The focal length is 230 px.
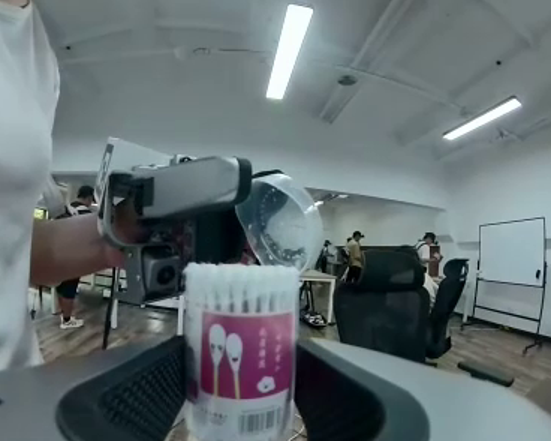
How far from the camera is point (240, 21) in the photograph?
2.22 metres

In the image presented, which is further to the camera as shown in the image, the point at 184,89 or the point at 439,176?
the point at 439,176

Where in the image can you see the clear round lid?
(280, 218)

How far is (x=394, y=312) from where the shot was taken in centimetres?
92.4

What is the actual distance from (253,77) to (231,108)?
71.4 cm

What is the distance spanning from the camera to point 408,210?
555.7 cm

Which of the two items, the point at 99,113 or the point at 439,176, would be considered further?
the point at 439,176

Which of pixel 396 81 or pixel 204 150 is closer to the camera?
pixel 396 81

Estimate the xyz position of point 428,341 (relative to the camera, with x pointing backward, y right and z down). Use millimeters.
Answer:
(-1615, 1322, 986)

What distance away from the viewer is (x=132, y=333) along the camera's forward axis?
2.07 meters

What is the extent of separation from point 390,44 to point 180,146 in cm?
333.6

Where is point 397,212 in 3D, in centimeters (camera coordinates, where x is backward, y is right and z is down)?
(-591.3, 332.8, -24.0)

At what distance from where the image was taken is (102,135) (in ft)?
10.72

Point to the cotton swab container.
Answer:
[240,356]

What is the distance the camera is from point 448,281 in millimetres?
1622

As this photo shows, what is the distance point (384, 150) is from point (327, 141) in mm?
1198

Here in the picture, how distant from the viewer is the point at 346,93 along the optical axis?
3.20m

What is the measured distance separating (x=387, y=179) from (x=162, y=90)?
14.533ft

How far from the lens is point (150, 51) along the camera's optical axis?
2063mm
